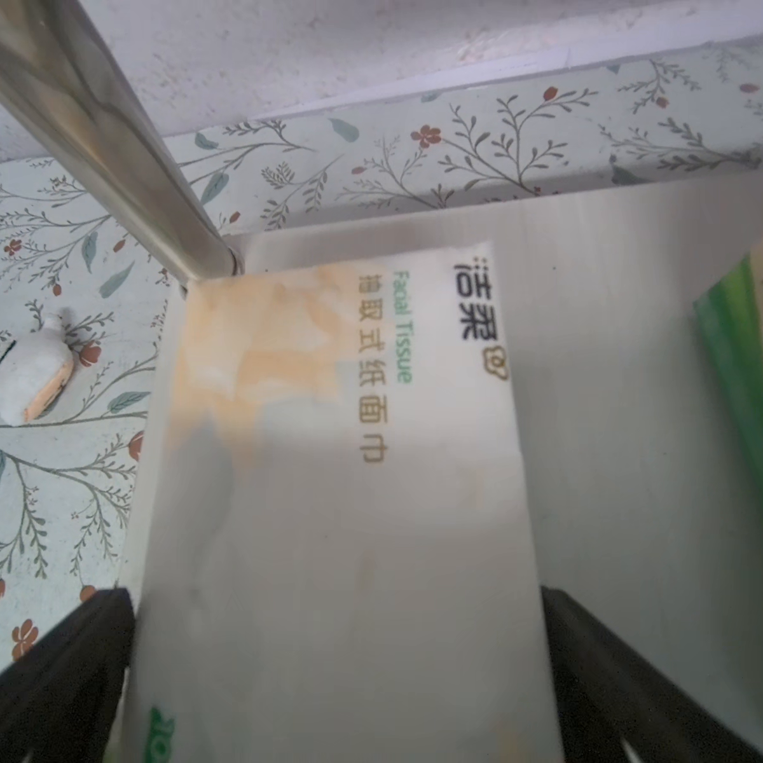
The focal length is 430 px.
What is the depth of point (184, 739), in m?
0.083
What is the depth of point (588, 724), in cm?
8.0
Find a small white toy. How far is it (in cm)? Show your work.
Position in the image: (34, 369)
Edges: (5, 352), (60, 390)
Size in pixels = √((60 − 5)² + (390 − 352)²) = 67 px
Actual size ≈ 3.8 cm
Depth = focal length × actual size ÷ size in pixels = 430 × 3.8 ÷ 67 = 24.4 cm
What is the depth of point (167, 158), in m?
0.149
